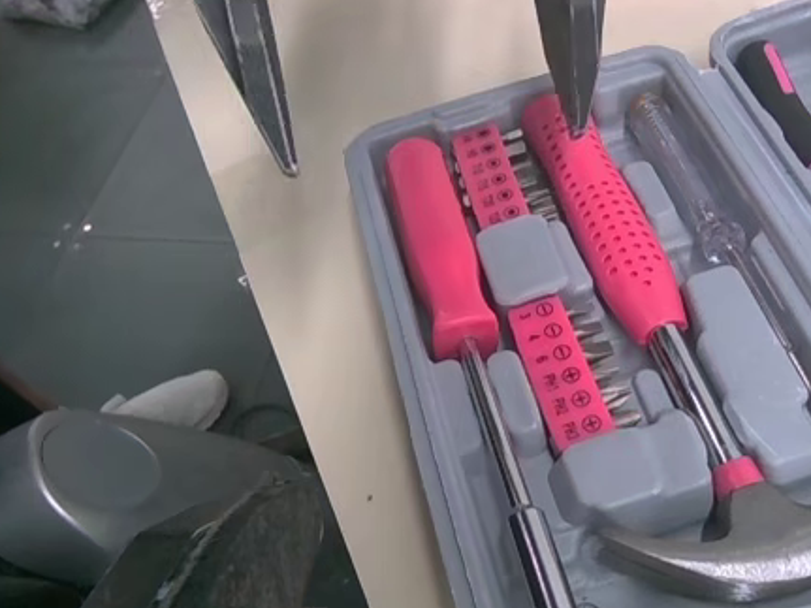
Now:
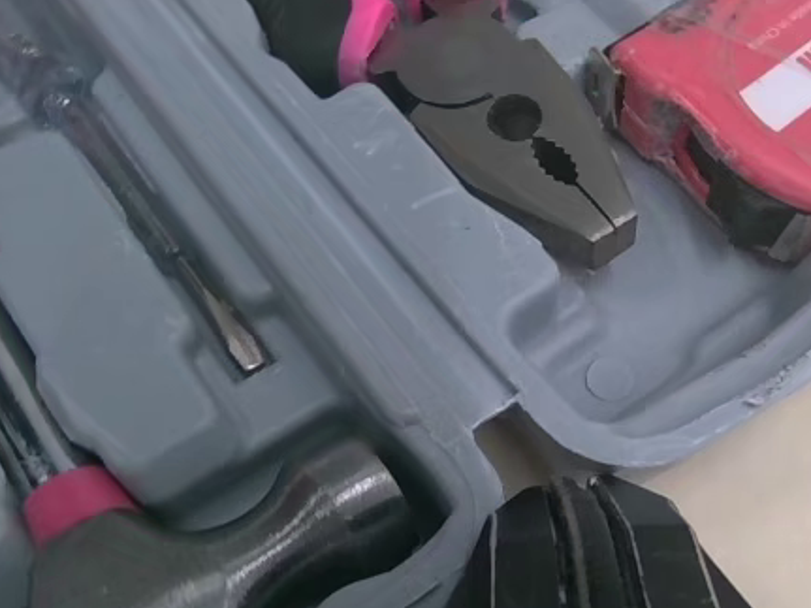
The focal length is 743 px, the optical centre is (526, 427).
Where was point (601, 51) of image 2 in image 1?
out of view
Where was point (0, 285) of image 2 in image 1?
[706, 350]
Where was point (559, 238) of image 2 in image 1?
out of view
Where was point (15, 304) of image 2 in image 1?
[714, 361]
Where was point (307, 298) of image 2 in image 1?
out of view
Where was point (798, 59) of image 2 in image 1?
out of view
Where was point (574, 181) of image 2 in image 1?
out of view
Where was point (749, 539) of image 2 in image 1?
out of view
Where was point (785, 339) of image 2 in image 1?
out of view
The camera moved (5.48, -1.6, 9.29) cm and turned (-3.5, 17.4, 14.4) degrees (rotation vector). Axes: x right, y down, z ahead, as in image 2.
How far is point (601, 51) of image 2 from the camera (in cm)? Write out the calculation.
Same point in image 1: out of view, so can't triangulate
Depth ≈ 13.0 cm
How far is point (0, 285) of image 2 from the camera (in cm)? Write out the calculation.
Same point in image 1: (706, 350)
Lens distortion: small
With the camera's turn undone = (706, 350) rotated by (3.5, -17.4, -14.4) degrees = (450, 292)
Parallax in x = 450 - 0 = 450 px
Pixels from centre = 450 - 526 = -76 px
Depth = (focal length · move right - pixels from centre · move ahead) / parallax = (743 · 5.48 - (-76) · 9.29) / 450 = (4071.64 - (-706.04)) / 450 = 4777.68 / 450 = 10.6 cm
